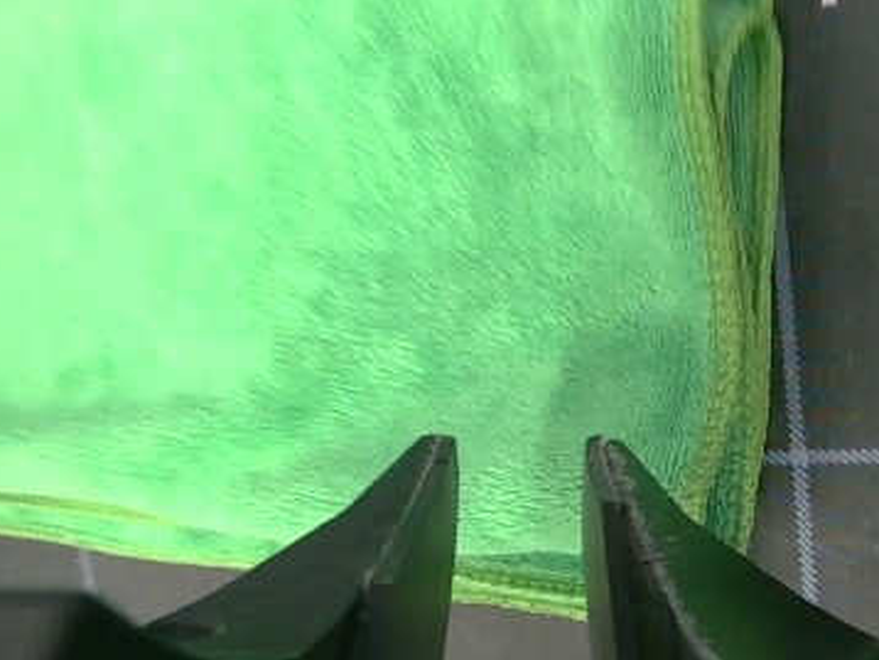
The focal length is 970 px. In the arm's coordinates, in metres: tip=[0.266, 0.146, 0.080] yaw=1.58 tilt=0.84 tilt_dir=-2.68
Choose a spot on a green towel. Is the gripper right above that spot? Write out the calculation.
Green towel: at (168, 226)
Spot straight below the gripper: (628, 406)
Error right in the image ≈ -0.116 m
Error up in the image ≈ 0.034 m
Image right, in the arm's axes = (cos(yaw), sin(yaw)) = (cos(1.58), sin(1.58)) = (-0.009, 1.000)
Image up, in the arm's axes = (-sin(yaw), cos(yaw)) = (-1.000, -0.009)
Move = error right * image right + error up * image up = -0.116 * (-0.009, 1.000) + 0.034 * (-1.000, -0.009) = (-0.033, -0.116) m
Target = tip + move = (0.266, 0.146) + (-0.033, -0.116) = (0.233, 0.030) m
Length of the move = sqrt((-0.033)^2 + (-0.116)^2) = 0.121 m
Lined up (within 0.02 m)? 0.121 >= 0.02, so no
